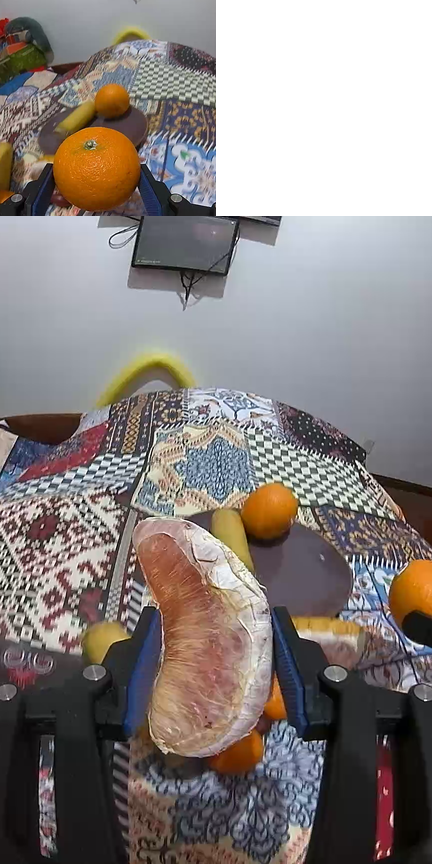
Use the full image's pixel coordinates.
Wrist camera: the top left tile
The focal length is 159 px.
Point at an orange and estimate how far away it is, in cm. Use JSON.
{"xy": [96, 168], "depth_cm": 9.1}
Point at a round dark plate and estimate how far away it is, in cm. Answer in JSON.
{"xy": [138, 123], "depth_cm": 26.4}
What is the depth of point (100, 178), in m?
0.089
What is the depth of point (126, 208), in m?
0.166
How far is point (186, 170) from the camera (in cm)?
18.2
